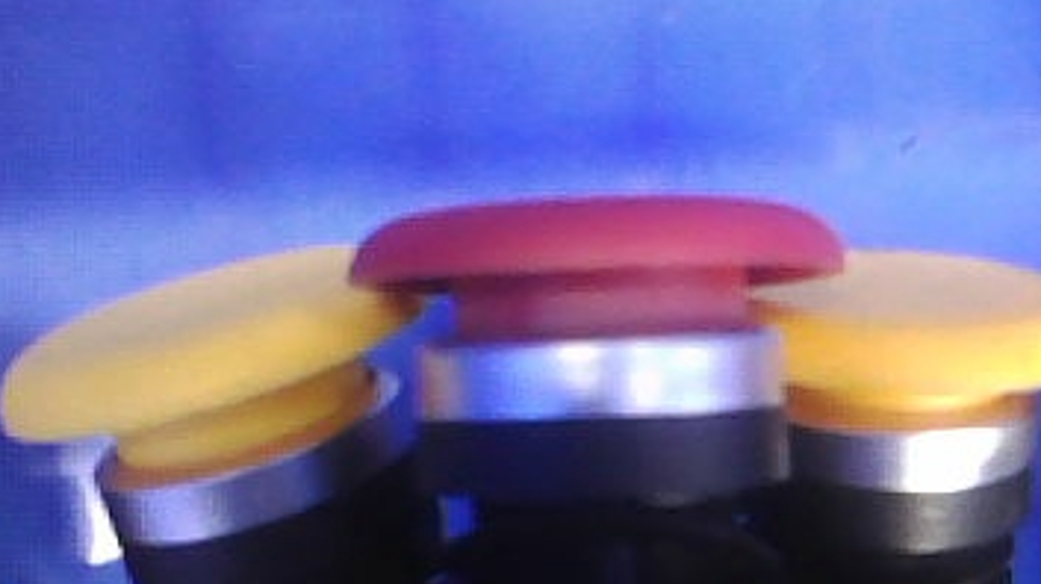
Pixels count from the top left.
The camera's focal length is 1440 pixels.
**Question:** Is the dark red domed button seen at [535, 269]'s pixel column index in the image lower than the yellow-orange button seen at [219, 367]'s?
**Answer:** No

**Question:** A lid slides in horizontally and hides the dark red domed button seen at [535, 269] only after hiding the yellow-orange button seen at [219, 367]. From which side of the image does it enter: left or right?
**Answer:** Left

